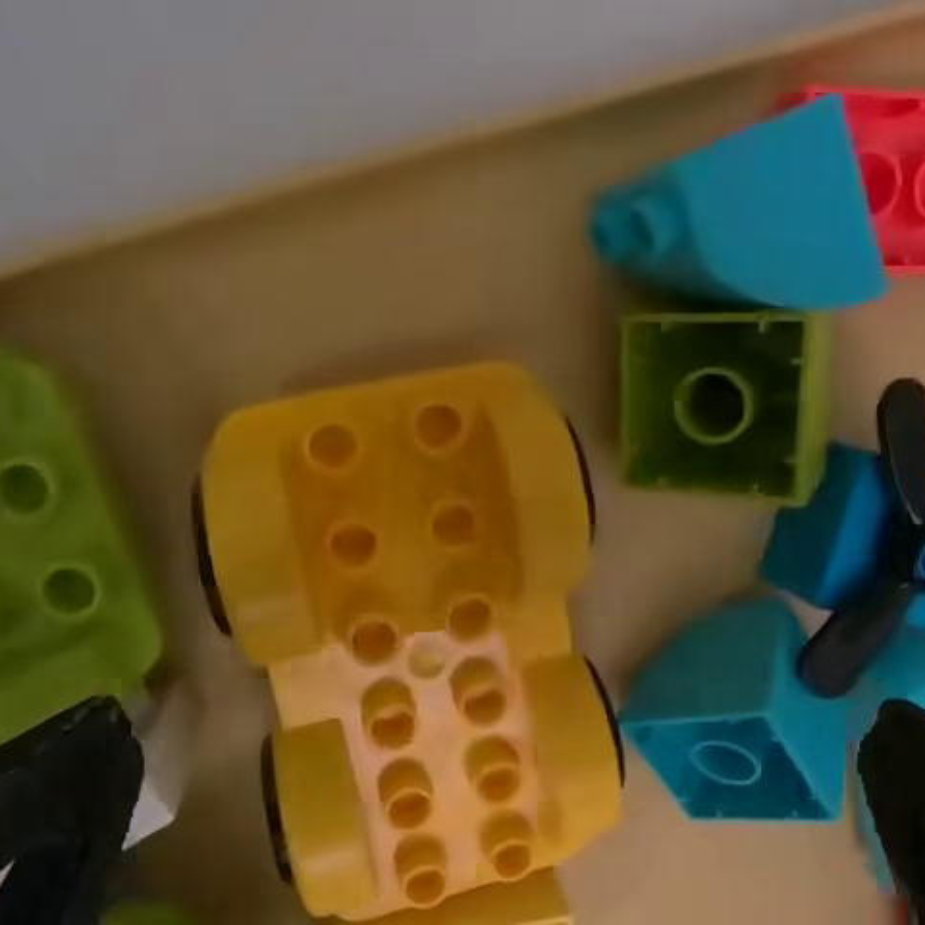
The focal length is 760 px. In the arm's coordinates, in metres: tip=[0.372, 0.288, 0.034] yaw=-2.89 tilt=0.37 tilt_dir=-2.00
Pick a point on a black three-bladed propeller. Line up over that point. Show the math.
Black three-bladed propeller: pixel (908, 451)
Going straight down, the gripper lands at: (451, 649)
Offset right in the image ≈ 0.086 m
Offset up in the image ≈ 0.030 m
Image right, in the arm's axes = (cos(yaw), sin(yaw)) = (cos(-2.89), sin(-2.89)) = (-0.969, -0.249)
Image up, in the arm's axes = (-sin(yaw), cos(yaw)) = (0.249, -0.969)
Move = offset right · image right + offset up · image up = 0.086 · (-0.969, -0.249) + 0.030 · (0.249, -0.969) = (-0.076, -0.050) m
New position = tip + move = (0.372, 0.288) + (-0.076, -0.050) = (0.296, 0.238) m
Distance to move = √((-0.076)² + (-0.050)²) = 0.091 m
Lined up already (within 0.02 m)? 0.091 ≥ 0.02, so no
